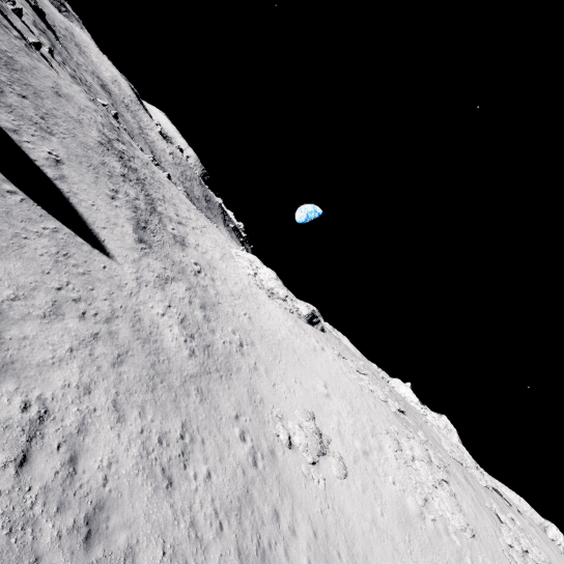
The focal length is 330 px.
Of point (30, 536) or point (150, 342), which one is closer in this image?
point (30, 536)

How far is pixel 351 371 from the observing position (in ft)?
114

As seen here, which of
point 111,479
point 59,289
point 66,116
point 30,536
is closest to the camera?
point 30,536

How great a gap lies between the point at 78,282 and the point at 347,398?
72.8ft

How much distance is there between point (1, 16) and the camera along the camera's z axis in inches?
1049

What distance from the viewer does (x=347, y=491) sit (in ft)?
60.4

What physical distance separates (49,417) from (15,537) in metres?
2.73

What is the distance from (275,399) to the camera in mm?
20496

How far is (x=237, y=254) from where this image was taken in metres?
44.3

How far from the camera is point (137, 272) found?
18389 millimetres

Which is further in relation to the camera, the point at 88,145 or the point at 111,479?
the point at 88,145

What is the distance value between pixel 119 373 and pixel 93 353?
3.61 feet

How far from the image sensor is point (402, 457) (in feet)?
82.7

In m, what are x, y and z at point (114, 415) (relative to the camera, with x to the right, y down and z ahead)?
(-4.91, 3.89, 10.28)

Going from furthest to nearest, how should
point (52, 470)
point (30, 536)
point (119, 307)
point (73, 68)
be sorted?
point (73, 68)
point (119, 307)
point (52, 470)
point (30, 536)

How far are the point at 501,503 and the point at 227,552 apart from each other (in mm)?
34041

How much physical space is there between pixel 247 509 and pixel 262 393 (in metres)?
7.93

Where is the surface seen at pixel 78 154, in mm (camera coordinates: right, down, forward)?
(-13206, -8322, 21729)

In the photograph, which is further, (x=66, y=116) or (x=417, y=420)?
(x=417, y=420)

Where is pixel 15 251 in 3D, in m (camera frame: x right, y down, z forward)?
(-9.00, -1.08, 11.60)

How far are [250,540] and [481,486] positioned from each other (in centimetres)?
3103

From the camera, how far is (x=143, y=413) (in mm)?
11386

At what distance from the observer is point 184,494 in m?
10.3
